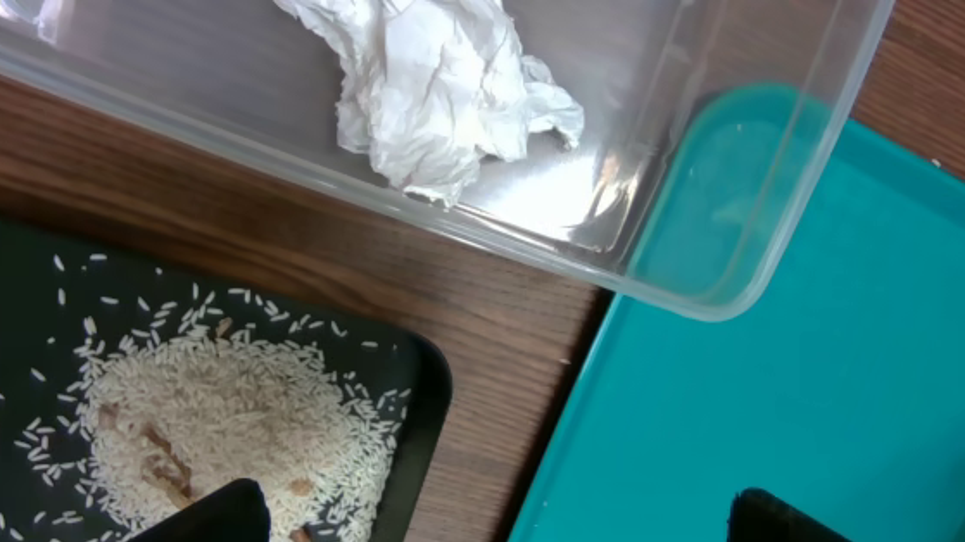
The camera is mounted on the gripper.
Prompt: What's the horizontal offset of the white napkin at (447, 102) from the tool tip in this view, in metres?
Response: Left: 0.019 m.

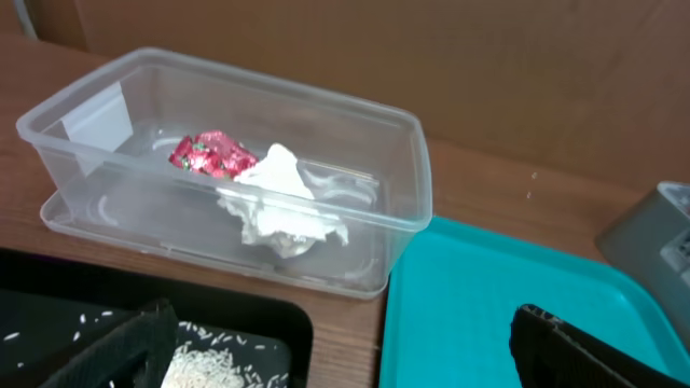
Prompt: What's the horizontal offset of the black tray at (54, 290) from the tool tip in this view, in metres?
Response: Left: 0.214 m.

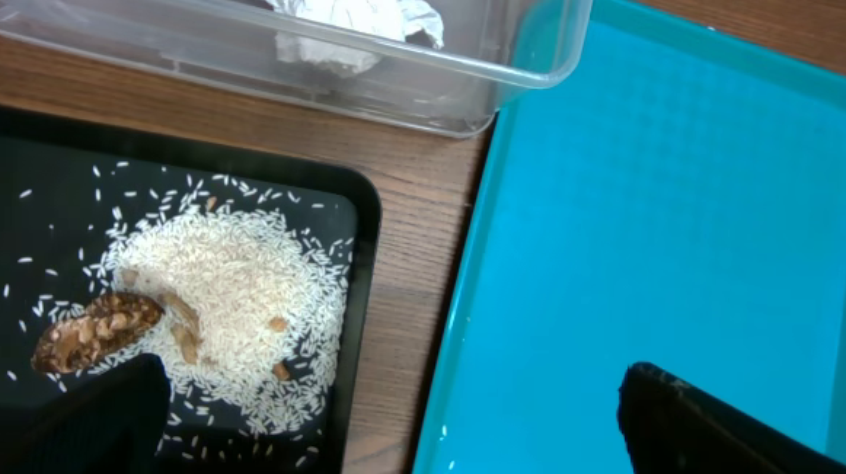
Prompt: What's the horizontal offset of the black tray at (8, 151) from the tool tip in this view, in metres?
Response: Left: 0.222 m.

